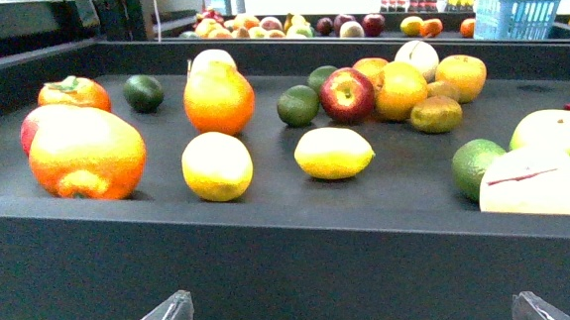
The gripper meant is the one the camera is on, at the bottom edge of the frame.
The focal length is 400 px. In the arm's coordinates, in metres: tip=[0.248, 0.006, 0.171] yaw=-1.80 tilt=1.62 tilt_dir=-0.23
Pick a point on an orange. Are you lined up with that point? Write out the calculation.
Orange: pixel (89, 154)
Where the gripper would land if lowered vertically: below the image
Gap right in the image ≈ -0.201 m
Gap up in the image ≈ 0.237 m
Image right, in the arm's axes = (cos(yaw), sin(yaw)) = (cos(-1.80), sin(-1.80)) = (-0.227, -0.974)
Image up, in the arm's axes = (-sin(yaw), cos(yaw)) = (0.974, -0.227)
Move = gap right × image right + gap up × image up = -0.201 × (-0.227, -0.974) + 0.237 × (0.974, -0.227) = (0.276, 0.142) m
Target = tip + move = (0.248, 0.006) + (0.276, 0.142) = (0.524, 0.148) m
Length of the move = √(0.276² + 0.142²) = 0.310 m
Lined up (within 0.02 m)? 0.310 ≥ 0.02, so no
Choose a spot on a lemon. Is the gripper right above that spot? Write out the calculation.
Lemon: pixel (216, 162)
Where the gripper would land if lowered vertically: below the image
Gap right in the image ≈ -0.103 m
Gap up in the image ≈ 0.264 m
Image right, in the arm's axes = (cos(yaw), sin(yaw)) = (cos(-1.80), sin(-1.80)) = (-0.227, -0.974)
Image up, in the arm's axes = (-sin(yaw), cos(yaw)) = (0.974, -0.227)
Move = gap right × image right + gap up × image up = -0.103 × (-0.227, -0.974) + 0.264 × (0.974, -0.227) = (0.281, 0.040) m
Target = tip + move = (0.248, 0.006) + (0.281, 0.040) = (0.529, 0.046) m
Length of the move = √(0.281² + 0.040²) = 0.284 m
Lined up (within 0.02 m)? 0.284 ≥ 0.02, so no
